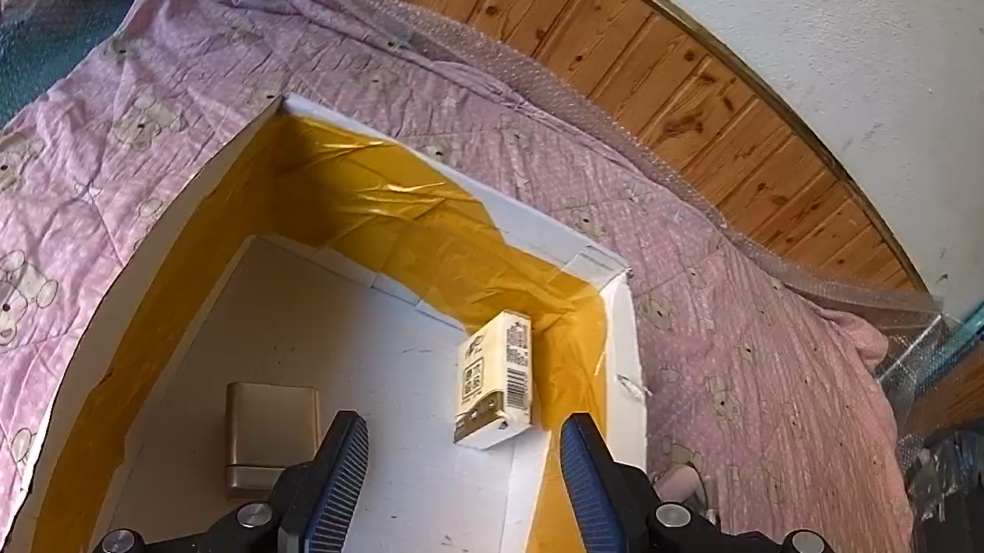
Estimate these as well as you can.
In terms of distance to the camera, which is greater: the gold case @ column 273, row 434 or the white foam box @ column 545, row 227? The white foam box is farther.
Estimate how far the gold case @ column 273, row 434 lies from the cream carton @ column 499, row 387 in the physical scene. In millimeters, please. Roughly 128 millimeters.
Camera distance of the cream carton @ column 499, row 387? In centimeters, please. That's 27 centimeters.
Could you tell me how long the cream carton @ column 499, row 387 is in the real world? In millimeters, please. I'd guess 82 millimeters.
